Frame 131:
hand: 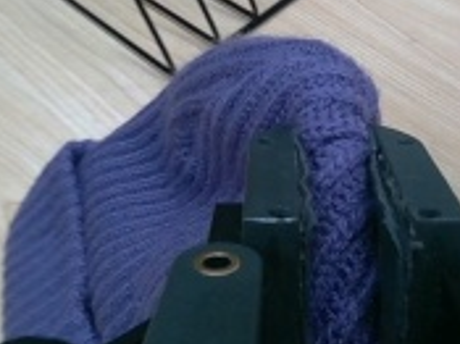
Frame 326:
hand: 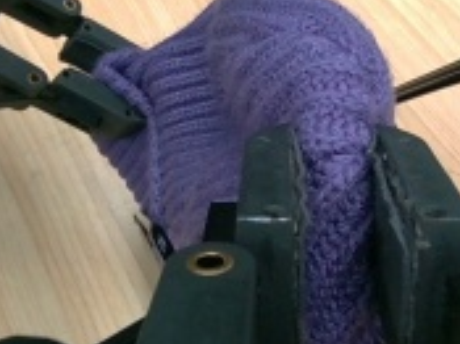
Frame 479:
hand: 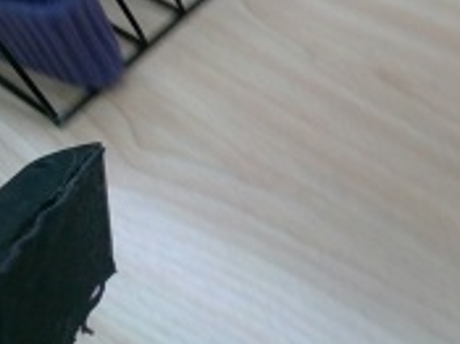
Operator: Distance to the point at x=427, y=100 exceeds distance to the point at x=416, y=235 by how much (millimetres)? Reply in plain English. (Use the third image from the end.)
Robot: 213 mm.
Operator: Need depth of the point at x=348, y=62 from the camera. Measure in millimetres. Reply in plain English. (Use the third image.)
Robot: The camera is 297 mm from the point at x=348, y=62.
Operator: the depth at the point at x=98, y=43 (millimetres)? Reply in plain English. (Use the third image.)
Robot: Depth: 275 mm.
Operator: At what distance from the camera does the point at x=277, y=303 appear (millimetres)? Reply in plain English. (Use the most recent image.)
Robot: Its depth is about 233 mm.
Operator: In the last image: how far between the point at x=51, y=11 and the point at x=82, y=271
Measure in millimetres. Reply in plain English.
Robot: About 194 mm apart.
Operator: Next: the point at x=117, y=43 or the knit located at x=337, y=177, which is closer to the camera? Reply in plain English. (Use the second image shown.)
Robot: The knit located at x=337, y=177 is nearer the lens.
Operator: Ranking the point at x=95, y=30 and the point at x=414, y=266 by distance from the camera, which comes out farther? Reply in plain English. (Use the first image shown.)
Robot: The point at x=95, y=30 is further away.
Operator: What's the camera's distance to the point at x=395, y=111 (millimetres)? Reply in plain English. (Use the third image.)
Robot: Estimated at 277 mm.
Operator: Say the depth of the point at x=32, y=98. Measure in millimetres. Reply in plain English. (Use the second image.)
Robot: The point at x=32, y=98 sits about 209 mm away.
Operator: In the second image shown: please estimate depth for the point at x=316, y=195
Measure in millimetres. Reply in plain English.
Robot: That's 94 mm.
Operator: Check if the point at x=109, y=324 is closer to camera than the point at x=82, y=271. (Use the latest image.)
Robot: No.
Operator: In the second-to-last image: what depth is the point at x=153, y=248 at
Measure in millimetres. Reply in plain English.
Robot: The camera is 320 mm from the point at x=153, y=248.
